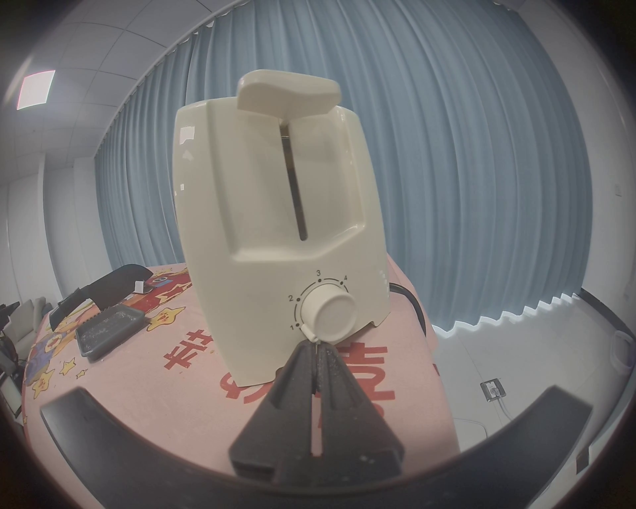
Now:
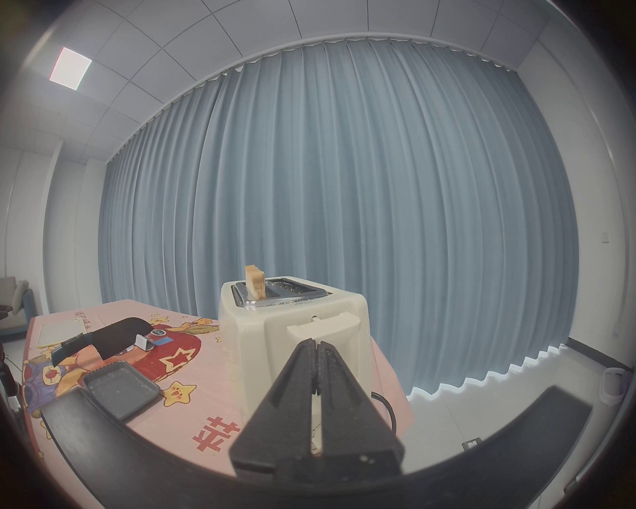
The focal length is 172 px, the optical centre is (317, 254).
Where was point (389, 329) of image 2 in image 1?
[401, 262]
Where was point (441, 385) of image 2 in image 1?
[456, 322]
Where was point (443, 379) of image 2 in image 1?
[458, 315]
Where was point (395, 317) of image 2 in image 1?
[406, 248]
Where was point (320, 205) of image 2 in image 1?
hidden
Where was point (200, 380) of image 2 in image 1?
[190, 302]
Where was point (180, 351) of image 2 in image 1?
[177, 286]
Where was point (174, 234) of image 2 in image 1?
[172, 200]
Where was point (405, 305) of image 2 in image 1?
[416, 235]
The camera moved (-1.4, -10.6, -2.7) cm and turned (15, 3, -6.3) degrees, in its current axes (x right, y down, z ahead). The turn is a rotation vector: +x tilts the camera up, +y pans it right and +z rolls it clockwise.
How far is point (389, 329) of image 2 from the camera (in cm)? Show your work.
In image 1: (401, 262)
Lens distortion: too large to triangulate
Depth by eye ≈ 88.2 cm
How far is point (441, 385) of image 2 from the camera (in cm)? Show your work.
In image 1: (456, 322)
Lens distortion: too large to triangulate
Depth by eye ≈ 80.5 cm
